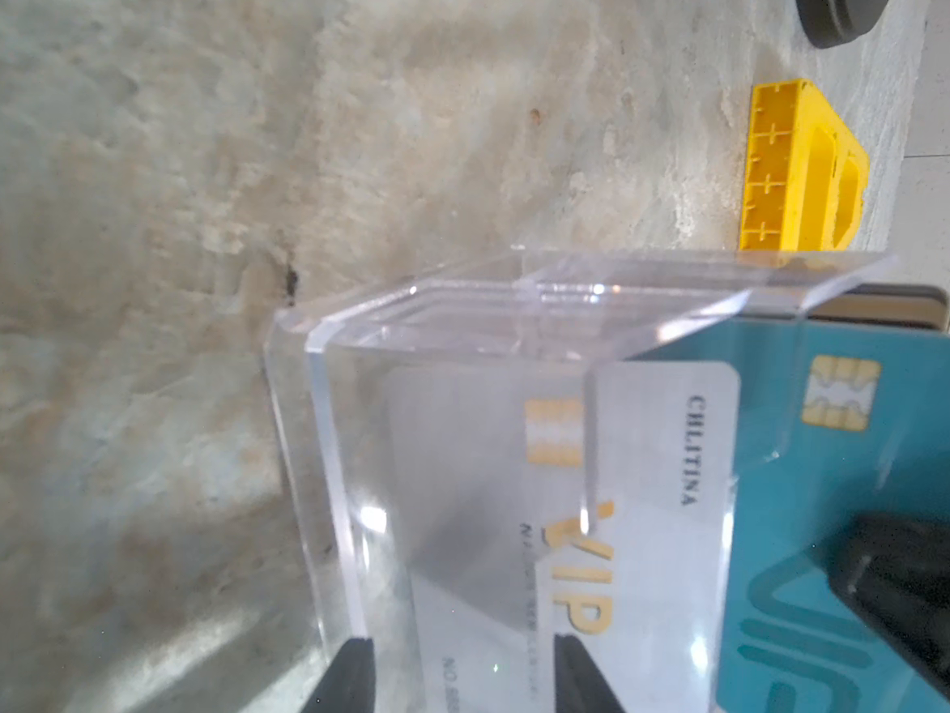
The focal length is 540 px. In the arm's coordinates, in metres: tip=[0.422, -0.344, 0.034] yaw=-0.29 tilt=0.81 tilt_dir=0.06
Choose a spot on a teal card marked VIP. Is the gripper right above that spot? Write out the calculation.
Teal card marked VIP: at (884, 473)
Going straight down, the gripper lands at: (392, 612)
Offset right in the picture ≈ 0.060 m
Offset up in the picture ≈ 0.028 m
Picture right, in the arm's axes = (cos(yaw), sin(yaw)) = (cos(-0.29), sin(-0.29)) = (0.958, -0.286)
Picture up, in the arm's axes = (-sin(yaw), cos(yaw)) = (0.286, 0.958)
Move = offset right × picture right + offset up × picture up = 0.060 × (0.958, -0.286) + 0.028 × (0.286, 0.958) = (0.065, 0.010) m
New position = tip + move = (0.422, -0.344) + (0.065, 0.010) = (0.487, -0.334) m
Distance to move = √(0.065² + 0.010²) = 0.066 m
Lined up (within 0.02 m)? 0.066 ≥ 0.02, so no
